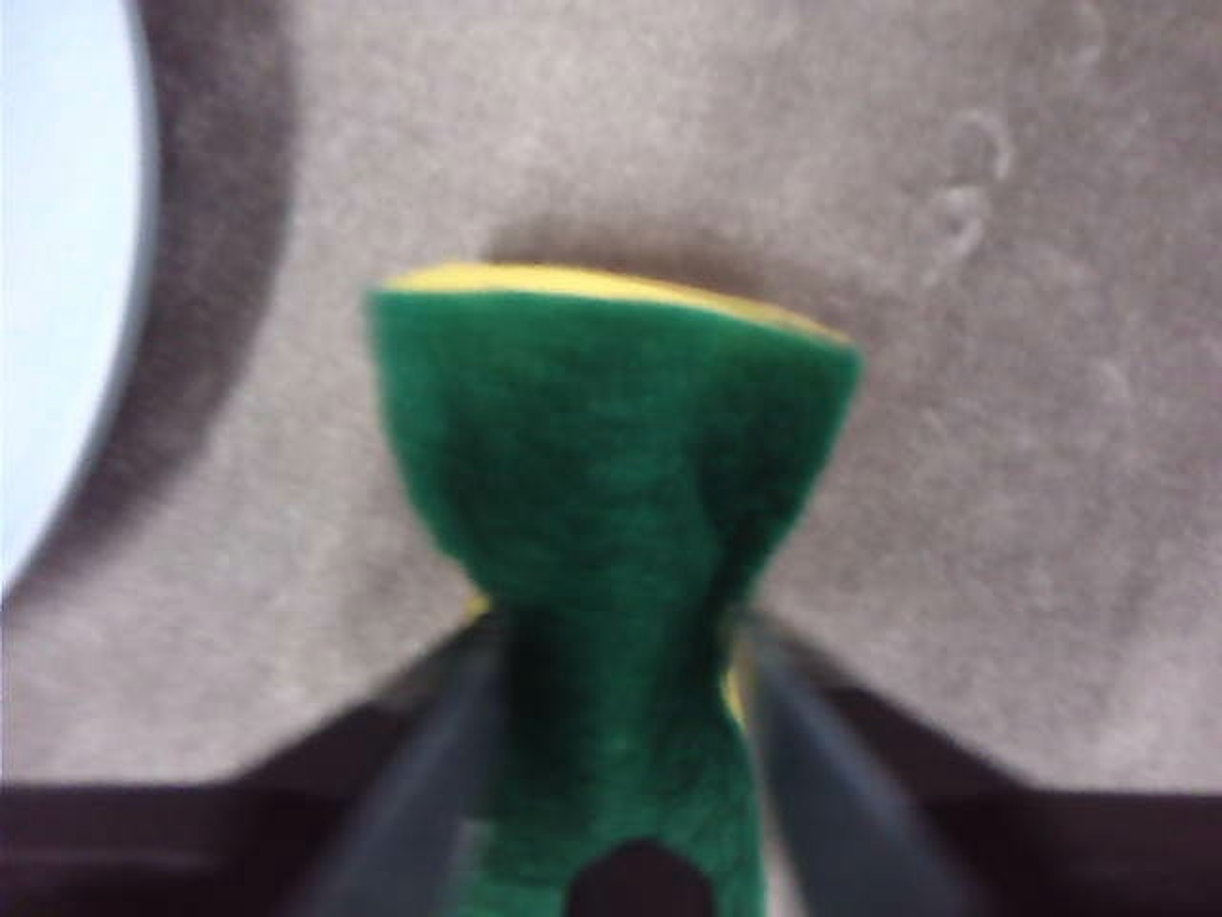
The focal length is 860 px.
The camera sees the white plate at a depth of 0.130 m.
